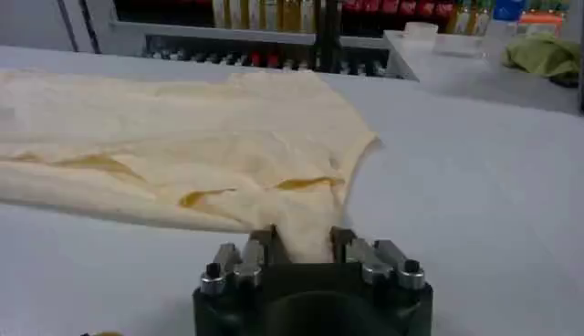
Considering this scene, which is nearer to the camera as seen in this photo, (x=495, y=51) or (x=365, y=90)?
(x=365, y=90)

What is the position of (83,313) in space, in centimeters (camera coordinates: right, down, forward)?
(-12.3, 8.1, 17.4)

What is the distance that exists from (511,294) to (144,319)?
234mm

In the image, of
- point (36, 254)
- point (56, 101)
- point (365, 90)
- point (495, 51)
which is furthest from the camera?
point (495, 51)

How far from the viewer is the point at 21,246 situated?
211 millimetres

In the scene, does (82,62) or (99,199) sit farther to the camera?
(82,62)

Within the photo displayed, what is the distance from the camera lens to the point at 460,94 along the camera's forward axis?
53.4 cm

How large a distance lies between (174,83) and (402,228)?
0.412 metres

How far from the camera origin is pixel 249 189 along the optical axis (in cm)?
27.1

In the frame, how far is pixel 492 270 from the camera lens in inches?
8.52

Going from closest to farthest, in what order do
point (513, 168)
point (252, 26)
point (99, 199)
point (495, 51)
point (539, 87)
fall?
point (99, 199), point (513, 168), point (539, 87), point (495, 51), point (252, 26)

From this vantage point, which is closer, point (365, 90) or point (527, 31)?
point (365, 90)

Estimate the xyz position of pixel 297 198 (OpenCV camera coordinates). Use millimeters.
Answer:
(2, 21, 259)

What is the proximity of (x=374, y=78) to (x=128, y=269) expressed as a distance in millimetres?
522

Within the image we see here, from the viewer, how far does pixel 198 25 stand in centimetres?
125.9

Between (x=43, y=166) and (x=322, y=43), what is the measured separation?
1097 millimetres

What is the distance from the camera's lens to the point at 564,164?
0.350 m

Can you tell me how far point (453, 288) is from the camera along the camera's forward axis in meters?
0.202

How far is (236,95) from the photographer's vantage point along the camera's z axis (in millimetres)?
455

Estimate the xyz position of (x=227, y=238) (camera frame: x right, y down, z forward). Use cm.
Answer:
(-5.1, 4.9, 22.8)

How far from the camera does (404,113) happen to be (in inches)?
17.56

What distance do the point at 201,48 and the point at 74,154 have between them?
54.56 inches

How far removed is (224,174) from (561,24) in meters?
1.073
